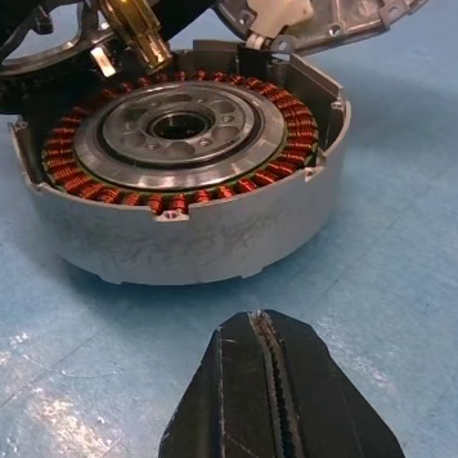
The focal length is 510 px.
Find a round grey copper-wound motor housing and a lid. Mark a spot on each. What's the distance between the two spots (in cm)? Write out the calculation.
Round grey copper-wound motor housing: pixel (228, 238), depth ≈ 12.3 cm
Lid: pixel (302, 8), depth ≈ 16.5 cm
Gap across the image ≈ 8.2 cm
Depth gap = 16.5 − 12.3 = 4.2 cm
Straight-line distance = √(gap across the image² + depth gap²) = √(8.2² + 4.2²) = 9.2 cm
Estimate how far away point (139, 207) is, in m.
0.117
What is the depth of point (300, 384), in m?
0.073
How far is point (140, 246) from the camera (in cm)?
12.4
